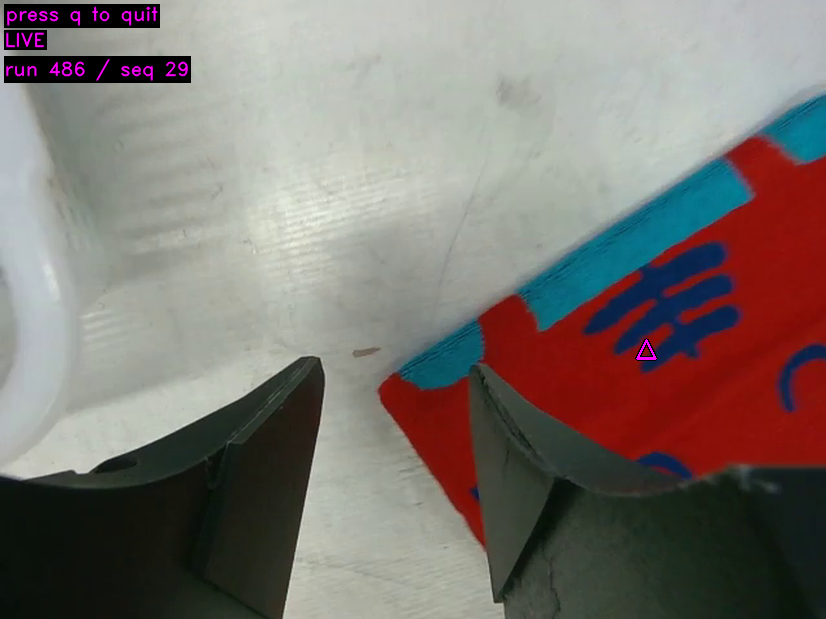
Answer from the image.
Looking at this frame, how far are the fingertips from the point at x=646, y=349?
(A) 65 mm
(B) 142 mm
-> B
